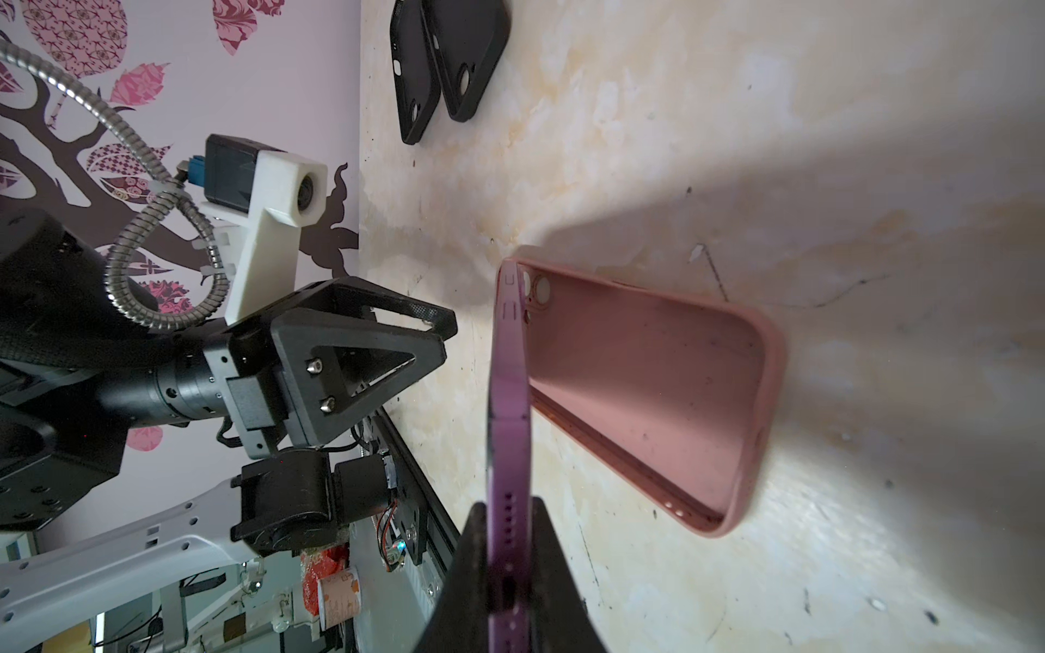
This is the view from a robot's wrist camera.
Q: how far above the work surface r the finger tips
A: I'd estimate 7.9 centimeters.
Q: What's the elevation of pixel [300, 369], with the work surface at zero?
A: It's 11.6 centimeters up.
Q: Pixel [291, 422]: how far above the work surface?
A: Its height is 11.9 centimeters.
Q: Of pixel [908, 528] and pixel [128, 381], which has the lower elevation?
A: It's pixel [908, 528].
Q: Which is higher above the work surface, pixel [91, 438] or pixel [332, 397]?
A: Pixel [91, 438] is higher.
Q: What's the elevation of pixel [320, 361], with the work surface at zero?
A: It's 10.6 centimeters up.
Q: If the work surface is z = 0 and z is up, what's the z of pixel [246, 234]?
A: Its height is 13.6 centimeters.
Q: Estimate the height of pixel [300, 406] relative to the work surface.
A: It's 11.6 centimeters up.
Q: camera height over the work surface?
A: It's 12.9 centimeters up.
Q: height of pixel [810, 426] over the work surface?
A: It's 0.0 centimeters up.
